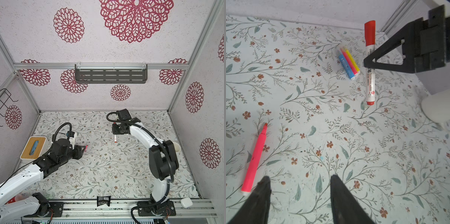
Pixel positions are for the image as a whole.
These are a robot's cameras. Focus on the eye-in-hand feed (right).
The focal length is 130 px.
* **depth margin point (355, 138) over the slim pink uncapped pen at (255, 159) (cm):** 15.3
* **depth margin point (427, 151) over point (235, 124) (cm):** 26.3
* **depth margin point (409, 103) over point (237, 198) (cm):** 38.1
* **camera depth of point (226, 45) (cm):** 26.0
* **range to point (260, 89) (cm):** 26.4
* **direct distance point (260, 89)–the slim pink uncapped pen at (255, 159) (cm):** 15.3
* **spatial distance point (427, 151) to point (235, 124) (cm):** 53.3
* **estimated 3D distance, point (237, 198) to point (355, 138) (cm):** 27.7
